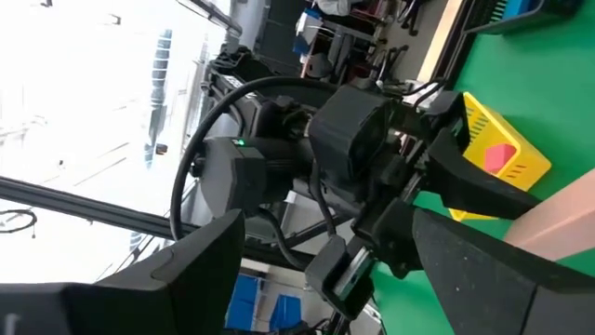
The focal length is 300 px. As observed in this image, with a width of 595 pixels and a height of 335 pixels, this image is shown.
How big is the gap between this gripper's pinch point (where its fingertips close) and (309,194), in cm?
14.3

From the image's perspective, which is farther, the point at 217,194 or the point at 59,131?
the point at 59,131

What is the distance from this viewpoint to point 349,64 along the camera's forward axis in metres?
3.69

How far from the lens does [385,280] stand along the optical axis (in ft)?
1.97

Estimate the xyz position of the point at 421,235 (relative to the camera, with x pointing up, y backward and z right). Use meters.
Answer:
(-0.022, -0.100, 0.041)

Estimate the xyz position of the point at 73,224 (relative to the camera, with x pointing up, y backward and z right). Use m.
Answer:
(-0.562, -2.971, -2.264)

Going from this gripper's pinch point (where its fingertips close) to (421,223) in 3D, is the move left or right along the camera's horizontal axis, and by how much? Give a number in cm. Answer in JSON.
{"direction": "right", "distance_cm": 3.1}

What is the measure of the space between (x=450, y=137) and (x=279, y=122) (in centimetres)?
14.1

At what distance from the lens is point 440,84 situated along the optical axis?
536mm

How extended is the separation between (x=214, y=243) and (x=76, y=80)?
140.03 inches

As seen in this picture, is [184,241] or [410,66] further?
[410,66]

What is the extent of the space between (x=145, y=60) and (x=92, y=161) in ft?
4.27

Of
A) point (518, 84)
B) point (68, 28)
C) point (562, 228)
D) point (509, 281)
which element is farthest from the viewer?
point (68, 28)

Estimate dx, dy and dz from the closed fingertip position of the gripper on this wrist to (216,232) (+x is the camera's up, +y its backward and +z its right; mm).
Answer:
(1, 26, -34)

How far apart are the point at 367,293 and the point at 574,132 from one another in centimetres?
29.1

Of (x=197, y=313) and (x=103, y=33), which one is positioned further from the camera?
(x=103, y=33)

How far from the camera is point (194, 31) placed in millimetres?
4019

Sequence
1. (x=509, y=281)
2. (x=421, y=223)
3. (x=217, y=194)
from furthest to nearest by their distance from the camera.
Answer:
(x=217, y=194)
(x=421, y=223)
(x=509, y=281)

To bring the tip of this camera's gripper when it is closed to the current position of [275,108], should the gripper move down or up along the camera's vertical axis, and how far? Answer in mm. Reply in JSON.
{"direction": "up", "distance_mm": 73}

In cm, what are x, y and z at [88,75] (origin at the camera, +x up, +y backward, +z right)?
(91.9, -292.3, -207.9)

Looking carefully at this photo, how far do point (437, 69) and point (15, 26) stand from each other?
121.96 inches

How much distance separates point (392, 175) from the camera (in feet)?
0.67

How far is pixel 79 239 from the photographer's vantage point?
308.5cm

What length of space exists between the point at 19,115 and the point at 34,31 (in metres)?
0.70

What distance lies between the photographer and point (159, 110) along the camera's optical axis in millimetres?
3929

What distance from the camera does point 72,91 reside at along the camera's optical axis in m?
2.81

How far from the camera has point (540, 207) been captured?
160 millimetres
